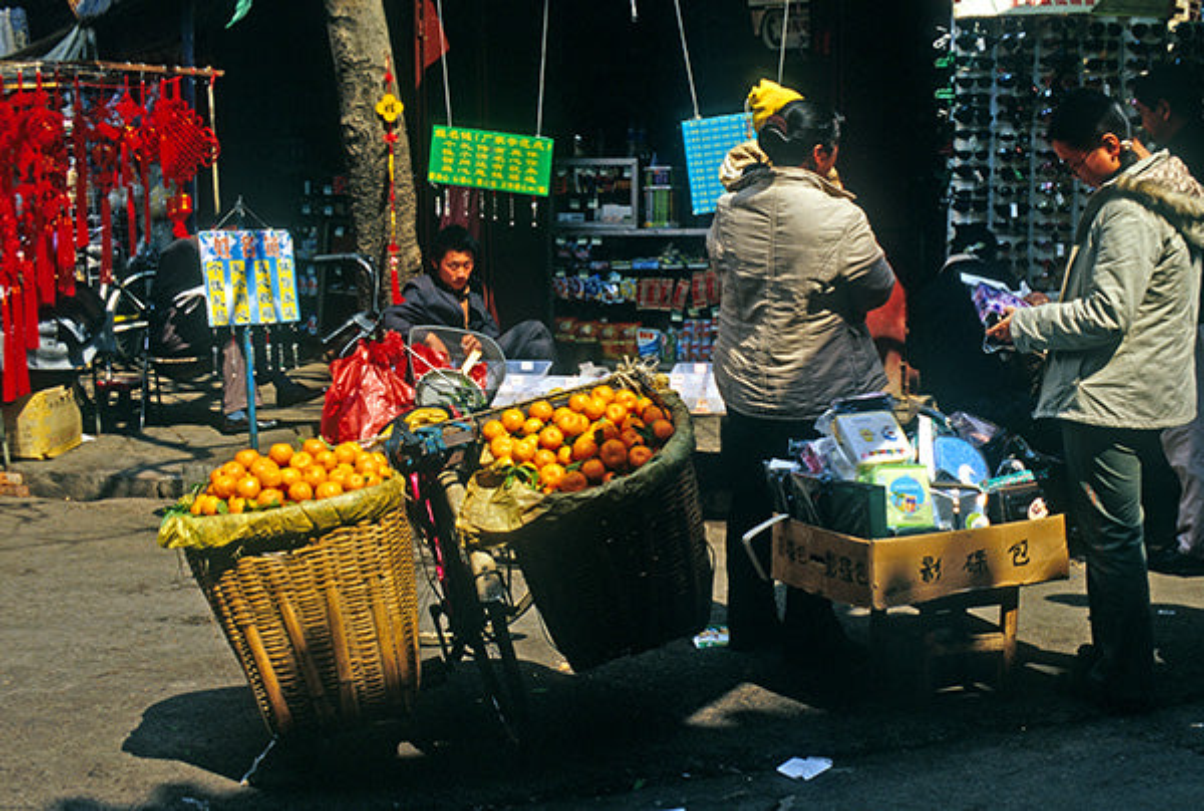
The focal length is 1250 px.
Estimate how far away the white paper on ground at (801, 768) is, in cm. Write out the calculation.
Edge pixels: (776, 769), (832, 767)
Physical span ≈ 18.7 cm
Span in pixels = √((832 − 776)² + (769 − 767)²) = 56 px
Distance = focal length × physical span ÷ span in pixels = 1250 × 18.7 ÷ 56 = 417.4 cm
